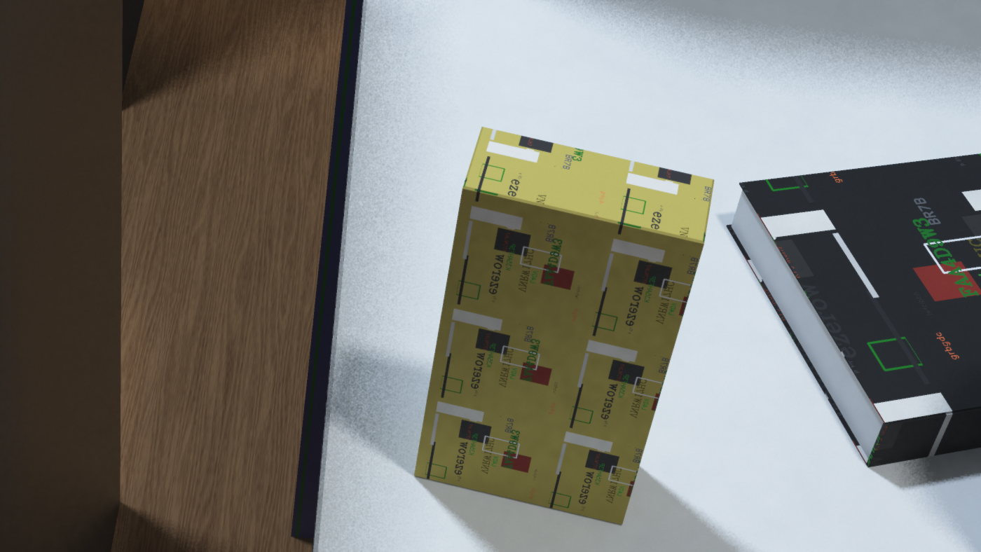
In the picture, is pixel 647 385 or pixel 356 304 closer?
pixel 647 385

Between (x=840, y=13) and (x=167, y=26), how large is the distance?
104.8cm

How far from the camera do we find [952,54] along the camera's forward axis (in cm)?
114.8

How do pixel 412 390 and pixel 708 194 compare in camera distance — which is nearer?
pixel 708 194

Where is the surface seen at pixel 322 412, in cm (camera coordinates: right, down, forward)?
(-12.9, 10.6, 147.1)

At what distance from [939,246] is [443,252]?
0.252 metres

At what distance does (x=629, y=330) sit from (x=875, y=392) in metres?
0.174

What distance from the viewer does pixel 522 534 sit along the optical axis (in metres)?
0.838

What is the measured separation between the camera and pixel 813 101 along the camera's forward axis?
1.095m

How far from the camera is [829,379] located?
92.4 centimetres

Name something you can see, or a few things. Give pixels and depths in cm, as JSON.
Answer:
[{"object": "box", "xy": [558, 322], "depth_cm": 77.3}]

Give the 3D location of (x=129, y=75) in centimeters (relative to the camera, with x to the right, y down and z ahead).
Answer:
(-37.4, -20.8, 197.6)

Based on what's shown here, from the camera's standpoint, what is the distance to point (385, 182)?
994 millimetres

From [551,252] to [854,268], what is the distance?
254 mm

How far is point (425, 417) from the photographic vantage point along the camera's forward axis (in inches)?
32.49

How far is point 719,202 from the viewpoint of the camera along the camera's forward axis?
1019mm

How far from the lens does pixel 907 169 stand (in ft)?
3.318

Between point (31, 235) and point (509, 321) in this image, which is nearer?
point (509, 321)
